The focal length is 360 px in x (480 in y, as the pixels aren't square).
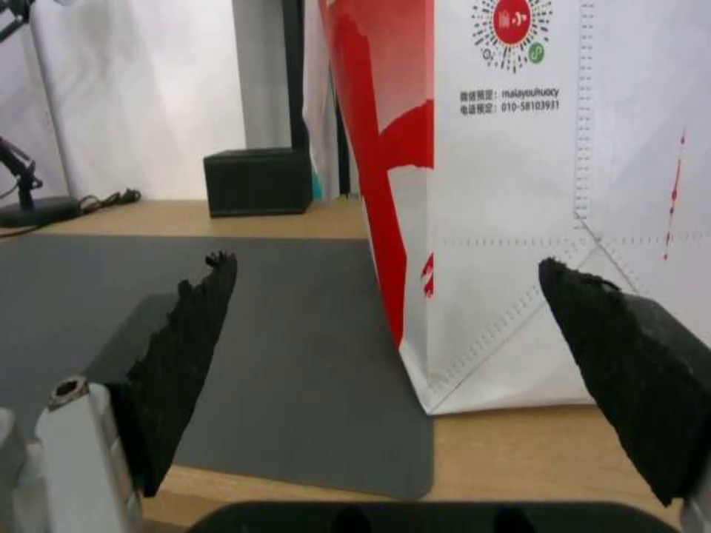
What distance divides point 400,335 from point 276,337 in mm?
142

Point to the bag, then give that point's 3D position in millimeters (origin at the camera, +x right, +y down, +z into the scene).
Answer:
[518, 209], at (99, -26, 221)

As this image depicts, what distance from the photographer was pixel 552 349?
9.43 inches

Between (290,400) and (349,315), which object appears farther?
(349,315)

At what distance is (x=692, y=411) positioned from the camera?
7.2cm

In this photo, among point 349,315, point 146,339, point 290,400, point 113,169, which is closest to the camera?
point 146,339

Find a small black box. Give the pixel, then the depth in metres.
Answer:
(256, 182), 0.727 metres

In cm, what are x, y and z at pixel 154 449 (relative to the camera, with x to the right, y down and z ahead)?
(-4.4, 3.0, 7.7)

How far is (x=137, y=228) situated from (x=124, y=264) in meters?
0.20

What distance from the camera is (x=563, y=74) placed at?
20.7cm

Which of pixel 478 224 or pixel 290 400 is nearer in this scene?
pixel 478 224

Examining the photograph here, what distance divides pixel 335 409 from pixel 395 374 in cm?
5.8

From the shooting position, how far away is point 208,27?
81.4cm

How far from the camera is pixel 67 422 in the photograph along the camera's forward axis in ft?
0.21

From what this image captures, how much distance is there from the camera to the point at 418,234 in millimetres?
238

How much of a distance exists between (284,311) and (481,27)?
0.29 metres

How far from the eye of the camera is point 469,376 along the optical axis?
0.25 m

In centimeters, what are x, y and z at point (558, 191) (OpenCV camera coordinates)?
(12.2, -3.4, 21.7)

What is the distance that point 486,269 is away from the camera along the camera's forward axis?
0.23m
